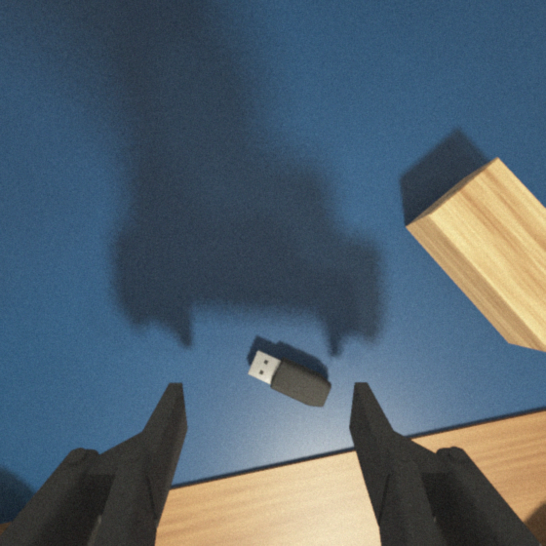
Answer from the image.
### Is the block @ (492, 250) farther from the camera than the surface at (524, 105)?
No.

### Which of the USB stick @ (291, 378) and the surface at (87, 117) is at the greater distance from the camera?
The surface at (87, 117).

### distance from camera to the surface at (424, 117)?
Approx. 15.9 centimeters.

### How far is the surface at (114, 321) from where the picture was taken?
Approx. 16.1 centimeters.

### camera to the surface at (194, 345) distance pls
Approx. 15.9 centimeters.

